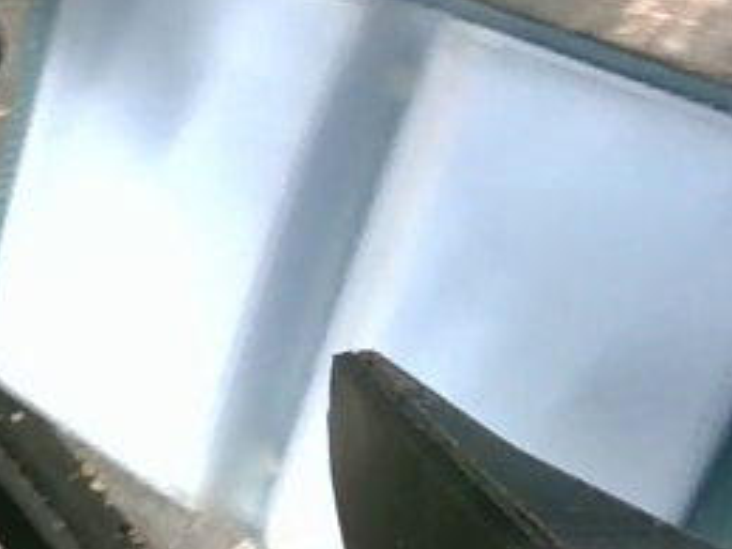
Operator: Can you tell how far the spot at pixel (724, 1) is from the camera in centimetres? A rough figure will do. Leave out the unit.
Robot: 18
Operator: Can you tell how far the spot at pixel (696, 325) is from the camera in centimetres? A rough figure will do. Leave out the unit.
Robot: 17
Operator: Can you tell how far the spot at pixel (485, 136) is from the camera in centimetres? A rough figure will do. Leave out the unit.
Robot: 19
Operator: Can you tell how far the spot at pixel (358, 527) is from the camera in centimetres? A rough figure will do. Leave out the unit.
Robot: 14
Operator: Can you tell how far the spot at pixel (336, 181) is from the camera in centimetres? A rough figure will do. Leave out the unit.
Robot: 20
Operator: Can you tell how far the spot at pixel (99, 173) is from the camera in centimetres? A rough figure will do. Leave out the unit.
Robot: 22
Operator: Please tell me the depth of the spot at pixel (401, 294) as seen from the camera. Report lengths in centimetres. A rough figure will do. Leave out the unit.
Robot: 20
